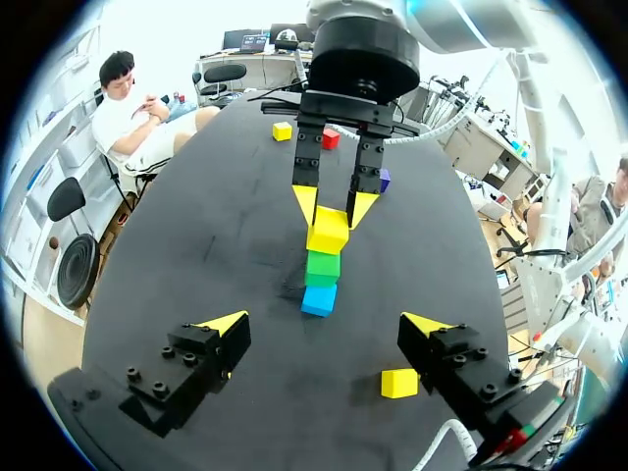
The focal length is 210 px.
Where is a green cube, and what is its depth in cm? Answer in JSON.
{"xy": [324, 265], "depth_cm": 19.0}
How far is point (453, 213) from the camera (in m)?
0.37
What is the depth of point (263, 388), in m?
0.17
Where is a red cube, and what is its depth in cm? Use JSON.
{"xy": [330, 136], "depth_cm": 37.5}
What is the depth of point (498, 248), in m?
1.46
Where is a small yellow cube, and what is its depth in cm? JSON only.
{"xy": [282, 130], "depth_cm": 37.0}
